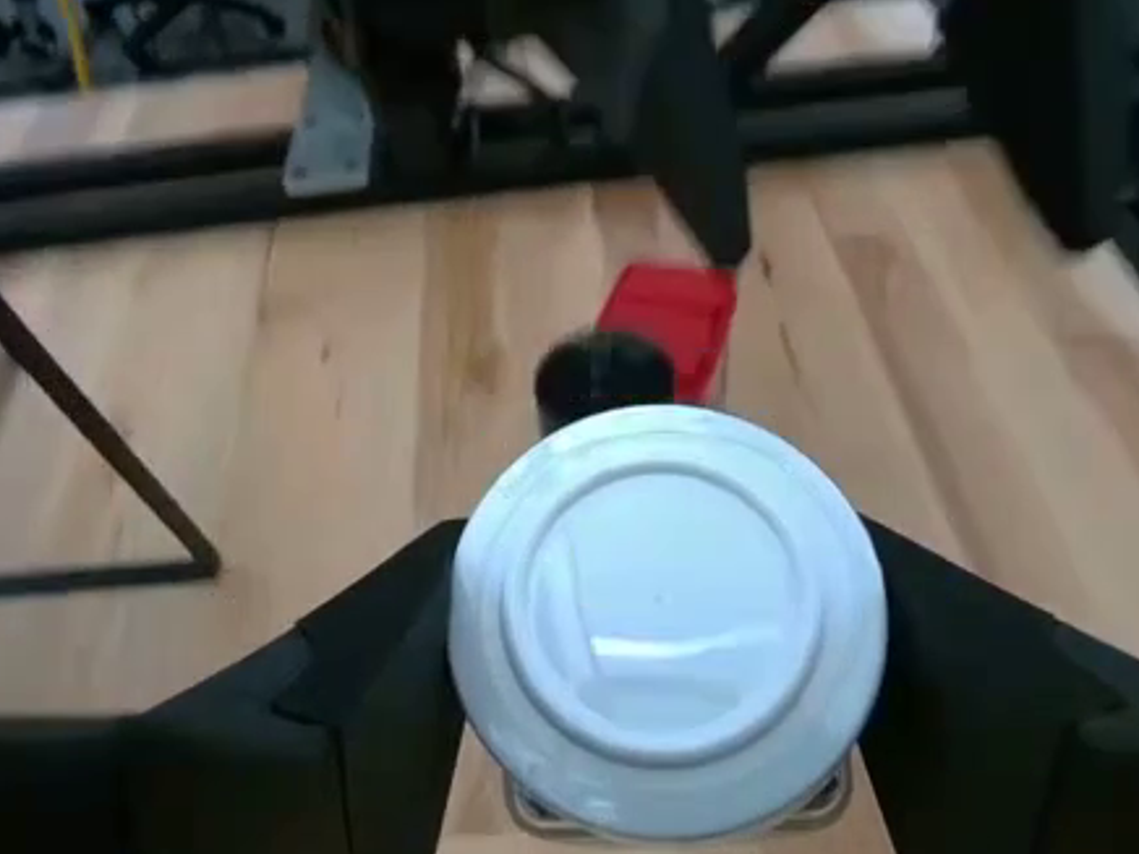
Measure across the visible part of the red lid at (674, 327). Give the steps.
True size ≈ 4.7 cm
Edge pixels: (606, 304), (725, 344)
Size in pixels = sqrt((725 - 606)^2 + (344 - 304)^2) = 126 px
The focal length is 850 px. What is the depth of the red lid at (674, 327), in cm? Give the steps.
Depth = focal length * true size / size in pixels = 850 * 4.7 / 126 = 31.7 cm
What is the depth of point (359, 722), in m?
0.06
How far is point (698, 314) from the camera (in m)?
0.32
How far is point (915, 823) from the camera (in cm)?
8.0
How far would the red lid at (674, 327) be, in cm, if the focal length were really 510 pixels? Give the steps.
Depth = focal length * true size / size in pixels = 510 * 4.7 / 126 = 19.0 cm
